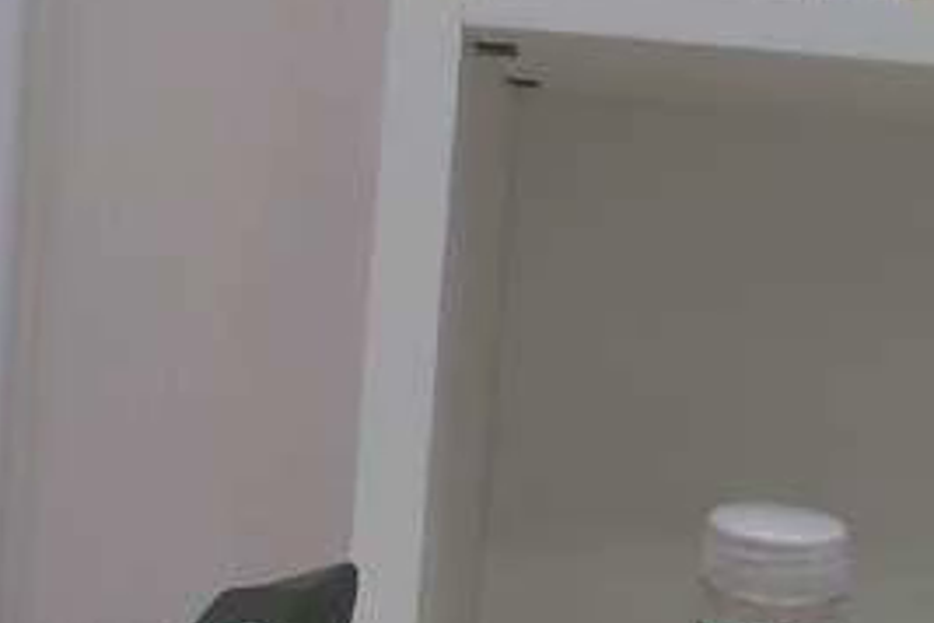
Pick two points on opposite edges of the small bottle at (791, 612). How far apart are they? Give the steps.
Real size ≈ 3.7 cm
Edges: (701, 603), (841, 617)
Size in the image = sqrt((841 - 701)^2 + (617 - 603)^2) = 141 px
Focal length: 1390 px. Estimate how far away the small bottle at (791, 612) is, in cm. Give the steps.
Depth = focal length * real size / size in the image = 1390 * 3.7 / 141 = 36.5 cm
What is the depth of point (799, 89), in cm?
44.7
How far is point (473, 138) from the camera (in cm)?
39.1
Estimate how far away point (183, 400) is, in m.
0.60
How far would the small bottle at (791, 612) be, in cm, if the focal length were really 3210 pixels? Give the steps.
Depth = focal length * real size / size in the image = 3210 * 3.7 / 141 = 84.2 cm
